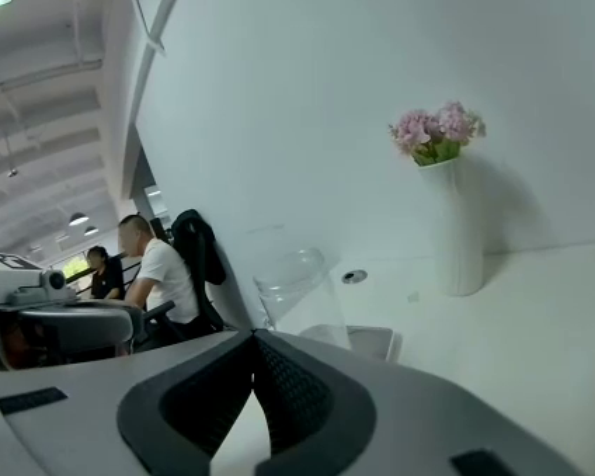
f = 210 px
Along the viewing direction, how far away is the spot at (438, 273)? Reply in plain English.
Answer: Estimated at 14.9 in.
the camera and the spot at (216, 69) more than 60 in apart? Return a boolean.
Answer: false
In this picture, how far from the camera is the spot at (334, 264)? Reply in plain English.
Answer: Estimated at 27.7 in.
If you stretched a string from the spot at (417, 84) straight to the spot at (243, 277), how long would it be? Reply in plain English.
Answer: Roughly 44.0 in in a straight line.
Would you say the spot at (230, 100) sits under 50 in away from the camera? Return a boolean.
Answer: true
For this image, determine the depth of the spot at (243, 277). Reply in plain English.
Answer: The camera is 46.0 in from the spot at (243, 277).
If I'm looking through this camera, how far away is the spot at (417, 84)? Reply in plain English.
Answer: The camera is 13.6 in from the spot at (417, 84).
